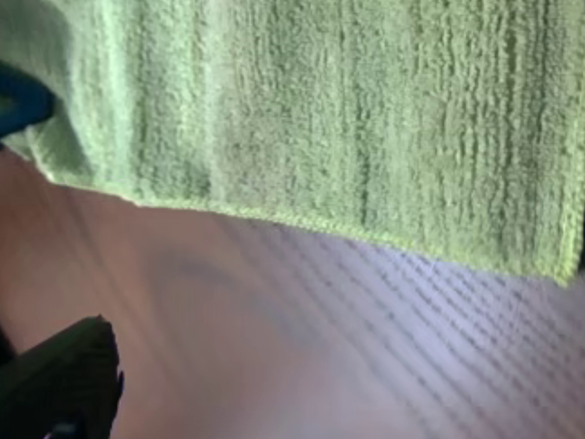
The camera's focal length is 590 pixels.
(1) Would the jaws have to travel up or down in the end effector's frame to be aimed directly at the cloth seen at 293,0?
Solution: Up.
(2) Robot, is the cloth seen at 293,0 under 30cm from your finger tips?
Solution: Yes.
